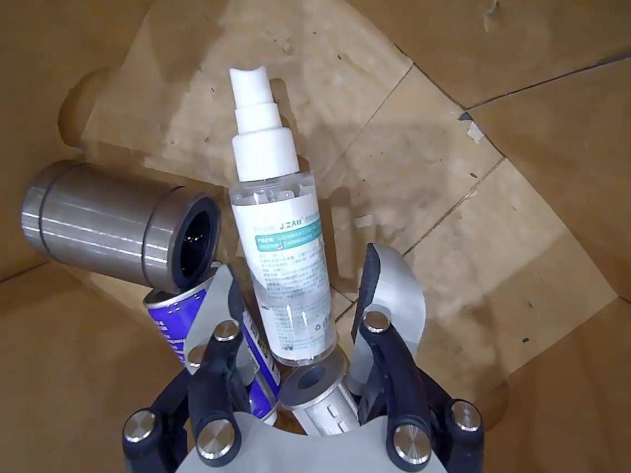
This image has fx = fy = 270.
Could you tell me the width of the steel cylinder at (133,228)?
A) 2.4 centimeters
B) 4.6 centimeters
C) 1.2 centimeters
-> B
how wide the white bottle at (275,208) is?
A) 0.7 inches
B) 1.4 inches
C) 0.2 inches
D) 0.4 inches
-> B
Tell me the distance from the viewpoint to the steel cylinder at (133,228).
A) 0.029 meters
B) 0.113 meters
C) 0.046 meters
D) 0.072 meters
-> B
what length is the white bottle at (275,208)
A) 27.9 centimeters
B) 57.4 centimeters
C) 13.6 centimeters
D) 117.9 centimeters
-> C
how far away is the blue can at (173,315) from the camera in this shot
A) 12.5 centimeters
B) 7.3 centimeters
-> A
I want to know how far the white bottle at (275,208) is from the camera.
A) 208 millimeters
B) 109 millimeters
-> B
